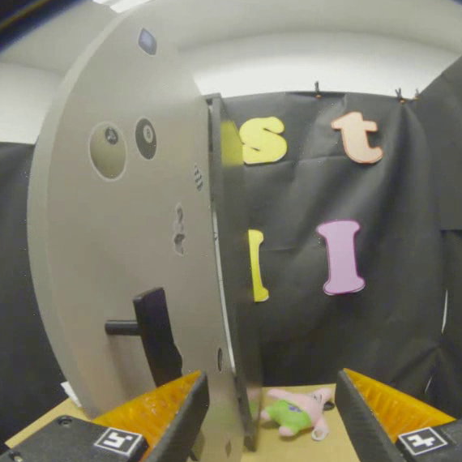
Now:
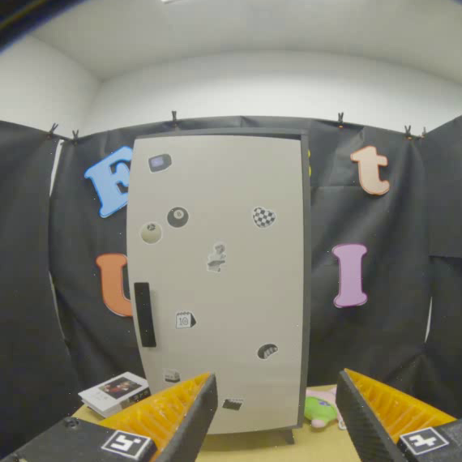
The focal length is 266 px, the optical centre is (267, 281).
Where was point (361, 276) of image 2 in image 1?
[354, 258]
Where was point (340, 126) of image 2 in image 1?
[317, 96]
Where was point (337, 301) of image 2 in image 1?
[327, 288]
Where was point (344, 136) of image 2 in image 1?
[324, 105]
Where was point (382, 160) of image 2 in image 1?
[371, 126]
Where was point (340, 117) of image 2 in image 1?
[317, 86]
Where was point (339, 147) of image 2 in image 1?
[318, 118]
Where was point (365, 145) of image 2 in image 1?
[347, 111]
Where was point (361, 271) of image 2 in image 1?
[354, 252]
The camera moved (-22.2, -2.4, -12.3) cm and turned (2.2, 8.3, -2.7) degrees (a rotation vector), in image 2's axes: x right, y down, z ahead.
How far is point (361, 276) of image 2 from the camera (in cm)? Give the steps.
In image 1: (354, 258)
Lens distortion: too large to triangulate
Estimated depth ≈ 113.6 cm
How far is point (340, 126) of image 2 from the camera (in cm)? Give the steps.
In image 1: (317, 96)
Lens distortion: too large to triangulate
Estimated depth ≈ 105.1 cm
